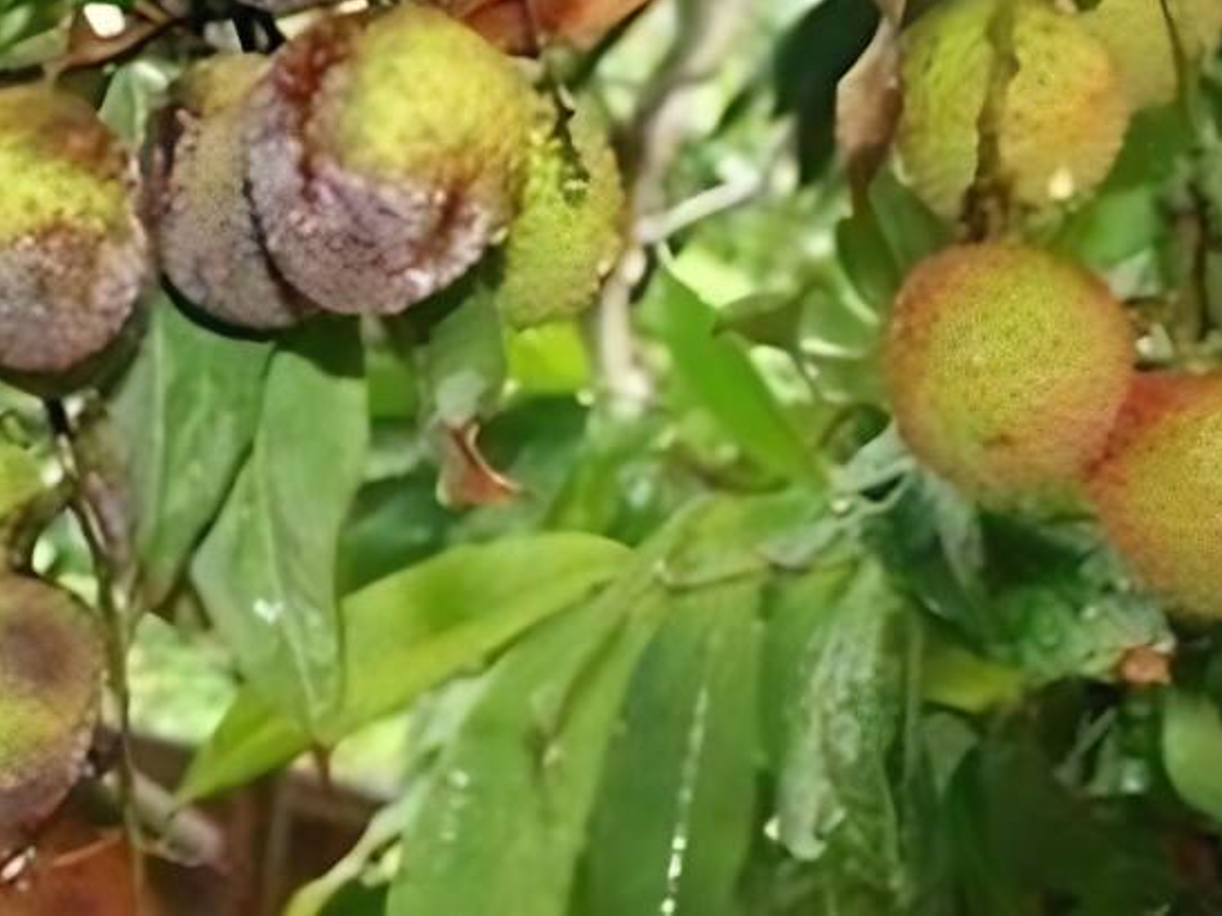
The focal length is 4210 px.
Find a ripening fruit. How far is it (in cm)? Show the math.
Pixel: (385, 157)
Edges: (316, 302), (452, 18)
Apparent size = sqrt((452 - 316)^2 + (302 - 18)^2) = 315 px
True size: about 3.3 cm
Depth = focal length * true size / apparent size = 4210 * 3.3 / 315 = 44.1 cm
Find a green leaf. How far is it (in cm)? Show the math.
Pixel: (416, 640)
Edges: (179, 792), (599, 537)
Apparent size = sqrt((599 - 179)^2 + (792 - 537)^2) = 491 px
True size: about 6.8 cm
Depth = focal length * true size / apparent size = 4210 * 6.8 / 491 = 58.3 cm
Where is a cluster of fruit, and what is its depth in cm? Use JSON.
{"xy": [1115, 432], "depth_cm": 50.0}
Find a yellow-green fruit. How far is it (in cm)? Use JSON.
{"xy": [23, 226], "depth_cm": 44.7}
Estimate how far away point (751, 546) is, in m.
0.593
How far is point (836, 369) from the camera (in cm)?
61.0
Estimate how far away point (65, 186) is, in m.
0.451
